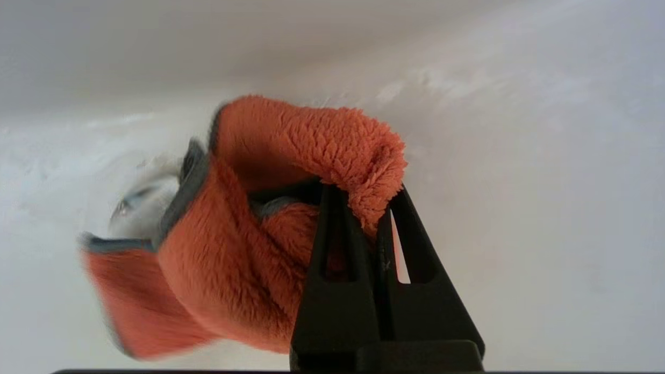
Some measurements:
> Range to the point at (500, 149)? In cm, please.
20.5 centimeters.
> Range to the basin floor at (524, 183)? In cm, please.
20.4 centimeters.
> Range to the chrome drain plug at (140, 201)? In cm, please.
19.5 centimeters.
